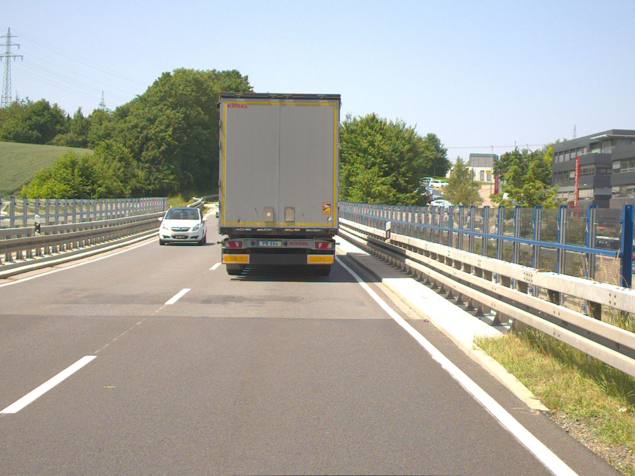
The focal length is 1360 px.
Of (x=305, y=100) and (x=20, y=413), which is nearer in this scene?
(x=20, y=413)

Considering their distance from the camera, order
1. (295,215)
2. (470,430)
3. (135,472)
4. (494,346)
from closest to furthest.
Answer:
1. (135,472)
2. (470,430)
3. (494,346)
4. (295,215)

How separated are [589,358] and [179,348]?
4969 mm

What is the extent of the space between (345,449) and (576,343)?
376cm

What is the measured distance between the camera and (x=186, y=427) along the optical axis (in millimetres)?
9743

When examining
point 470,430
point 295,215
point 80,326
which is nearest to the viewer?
point 470,430

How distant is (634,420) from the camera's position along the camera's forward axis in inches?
391

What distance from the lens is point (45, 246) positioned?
114 ft

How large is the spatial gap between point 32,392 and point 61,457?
10.4 ft

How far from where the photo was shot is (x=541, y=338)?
14.4 m

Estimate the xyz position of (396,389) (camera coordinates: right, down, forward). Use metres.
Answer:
(0.69, 1.32, 11.94)

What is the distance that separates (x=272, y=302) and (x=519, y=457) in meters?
14.5

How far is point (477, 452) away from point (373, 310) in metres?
12.5

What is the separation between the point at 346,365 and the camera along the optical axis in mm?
13672

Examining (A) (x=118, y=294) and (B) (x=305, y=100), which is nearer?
(A) (x=118, y=294)

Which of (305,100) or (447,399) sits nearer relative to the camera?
(447,399)

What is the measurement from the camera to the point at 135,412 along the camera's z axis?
34.5ft

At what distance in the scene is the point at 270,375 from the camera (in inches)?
506

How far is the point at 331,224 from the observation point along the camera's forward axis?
92.6ft

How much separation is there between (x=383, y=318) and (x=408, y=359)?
209 inches

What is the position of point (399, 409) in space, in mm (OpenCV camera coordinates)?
(654, 1351, 10784)

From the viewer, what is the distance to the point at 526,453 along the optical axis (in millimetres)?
8587

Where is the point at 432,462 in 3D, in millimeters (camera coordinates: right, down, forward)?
(719, 1392, 8490)
